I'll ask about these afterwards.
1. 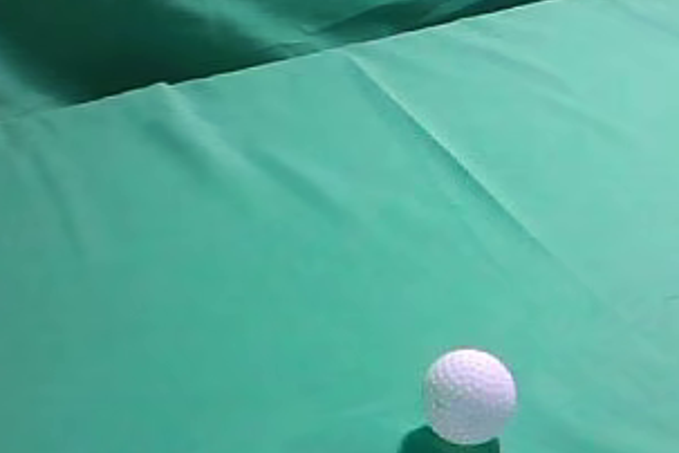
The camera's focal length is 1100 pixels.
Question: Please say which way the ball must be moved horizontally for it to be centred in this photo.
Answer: Left

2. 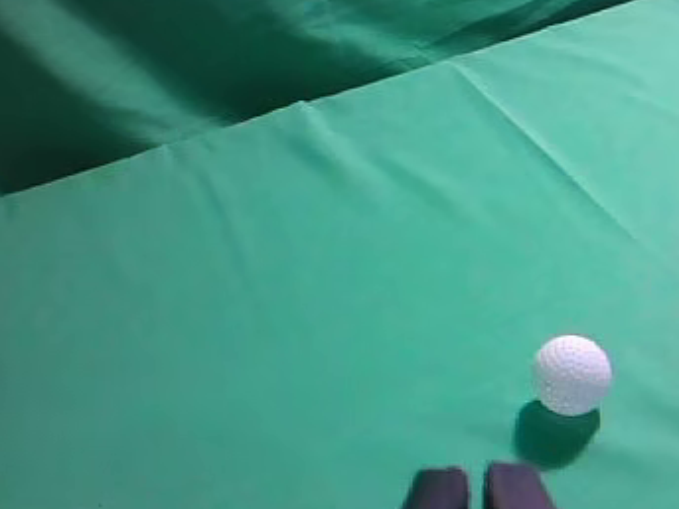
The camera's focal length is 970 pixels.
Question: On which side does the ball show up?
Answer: Right

